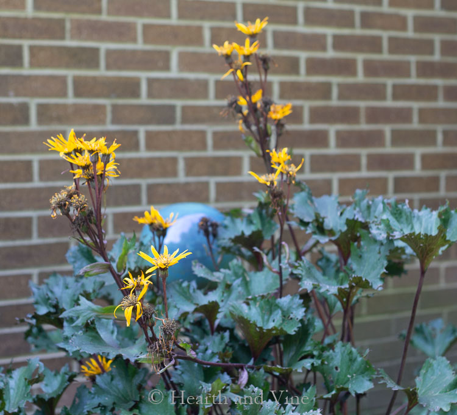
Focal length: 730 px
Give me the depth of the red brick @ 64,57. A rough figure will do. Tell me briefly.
Estimated at 217 centimeters.
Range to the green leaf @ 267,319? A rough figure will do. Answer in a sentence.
It's roughly 136 centimeters from the lens.
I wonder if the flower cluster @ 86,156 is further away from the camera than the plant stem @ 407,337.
no
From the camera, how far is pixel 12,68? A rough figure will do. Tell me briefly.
Close to 212 centimeters.
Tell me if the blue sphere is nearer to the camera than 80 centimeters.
no
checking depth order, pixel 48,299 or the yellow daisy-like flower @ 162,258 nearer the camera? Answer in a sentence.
That would be the yellow daisy-like flower @ 162,258.
